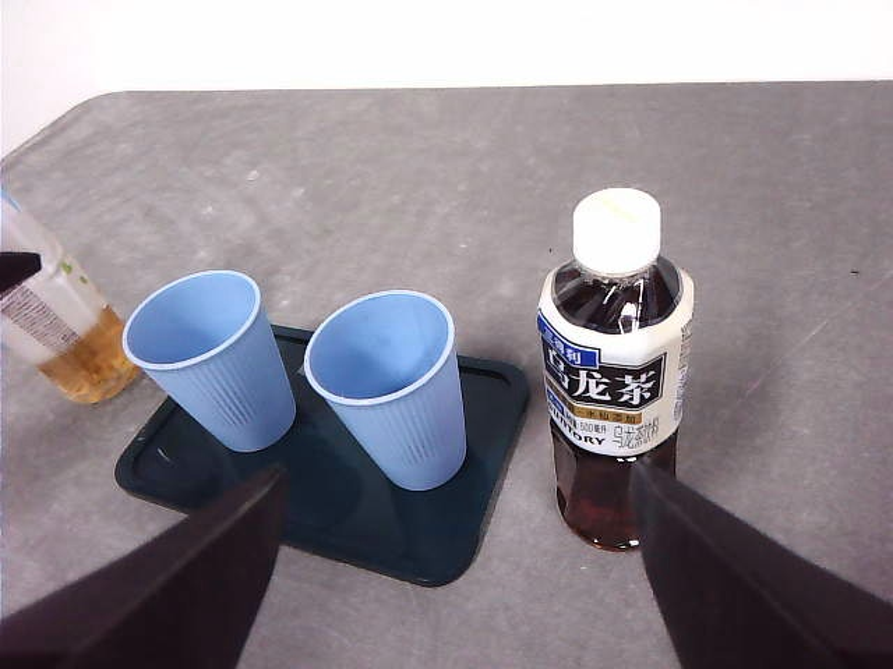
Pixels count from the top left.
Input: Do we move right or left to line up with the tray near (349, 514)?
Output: To center on the tray near (349, 514), the arm must translate left.
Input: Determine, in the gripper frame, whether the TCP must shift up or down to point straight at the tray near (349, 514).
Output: In the end effector's frame, the vertical direction toward the tray near (349, 514) is down.
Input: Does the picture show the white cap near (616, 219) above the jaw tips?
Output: Yep.
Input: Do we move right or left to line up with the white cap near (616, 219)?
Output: To center on the white cap near (616, 219), the arm must translate right.
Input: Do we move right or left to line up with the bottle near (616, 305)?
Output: To center on the bottle near (616, 305), the arm must translate right.
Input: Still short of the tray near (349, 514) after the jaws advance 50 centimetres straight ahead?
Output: nope
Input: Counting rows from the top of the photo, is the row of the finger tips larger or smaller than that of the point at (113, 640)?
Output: The row number is smaller for the finger tips.
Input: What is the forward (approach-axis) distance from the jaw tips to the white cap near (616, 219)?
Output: The gripper's remaining advance to be level with the white cap near (616, 219) is 11.5 centimetres.
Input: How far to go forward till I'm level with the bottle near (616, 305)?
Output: The forward offset of the bottle near (616, 305) from the gripper's fingertips along the approach axis is 11.4 centimetres.
